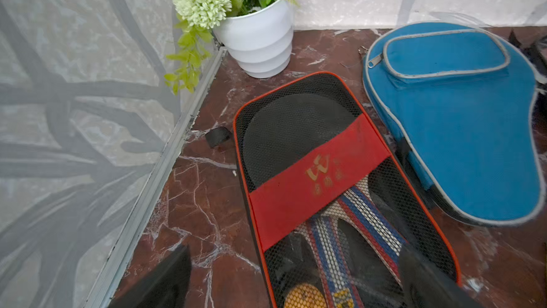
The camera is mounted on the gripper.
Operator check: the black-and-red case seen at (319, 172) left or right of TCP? right
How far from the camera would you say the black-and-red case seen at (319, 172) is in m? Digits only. 0.233
